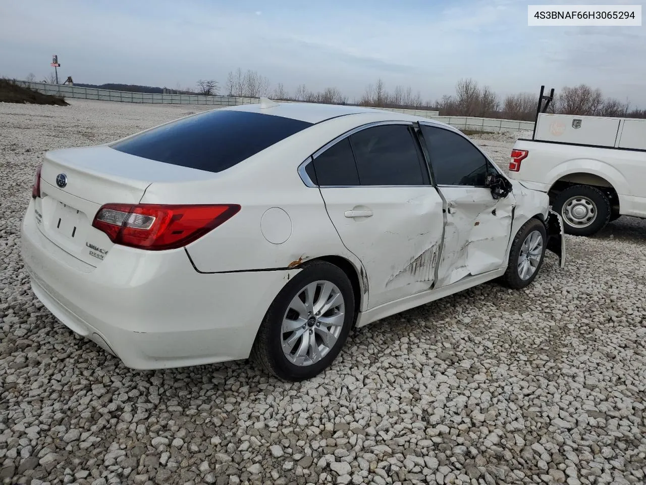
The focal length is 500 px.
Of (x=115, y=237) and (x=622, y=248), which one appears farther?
(x=622, y=248)

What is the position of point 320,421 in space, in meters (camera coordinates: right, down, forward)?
(-0.02, 1.00, 2.79)

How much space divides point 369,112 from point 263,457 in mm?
2318

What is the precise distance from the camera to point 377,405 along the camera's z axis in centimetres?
297

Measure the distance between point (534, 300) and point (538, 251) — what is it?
1.83ft

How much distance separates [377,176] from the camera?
329 centimetres

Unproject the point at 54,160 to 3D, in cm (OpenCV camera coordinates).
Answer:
(-157, -48, 293)

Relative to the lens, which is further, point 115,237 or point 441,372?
point 441,372

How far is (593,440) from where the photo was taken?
2816 mm

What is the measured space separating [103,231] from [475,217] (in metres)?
2.80

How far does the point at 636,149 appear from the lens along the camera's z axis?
23.5ft

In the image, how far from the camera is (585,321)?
4480 mm

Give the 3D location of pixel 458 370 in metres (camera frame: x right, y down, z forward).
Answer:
(0.93, 0.88, 3.44)

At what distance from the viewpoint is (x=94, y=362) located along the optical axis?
123 inches

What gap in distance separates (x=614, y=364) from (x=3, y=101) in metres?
34.7

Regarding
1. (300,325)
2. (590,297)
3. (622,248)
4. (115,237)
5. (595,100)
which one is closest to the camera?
(115,237)

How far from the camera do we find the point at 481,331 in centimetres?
408

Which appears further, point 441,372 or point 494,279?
point 494,279

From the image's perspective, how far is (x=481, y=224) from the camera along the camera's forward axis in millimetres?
4109

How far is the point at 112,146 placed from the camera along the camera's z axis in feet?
10.8

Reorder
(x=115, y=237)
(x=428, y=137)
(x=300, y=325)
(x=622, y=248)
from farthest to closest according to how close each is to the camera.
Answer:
(x=622, y=248), (x=428, y=137), (x=300, y=325), (x=115, y=237)

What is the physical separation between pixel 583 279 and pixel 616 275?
57 centimetres

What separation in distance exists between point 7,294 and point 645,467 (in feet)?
14.8
